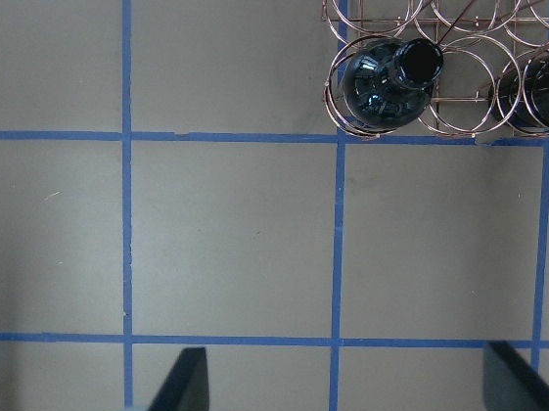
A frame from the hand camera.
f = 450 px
**Question:** In this image, is the bottle @ (389,75) less than 27 cm from the tips of the fingers? Yes or no?
**Answer:** yes

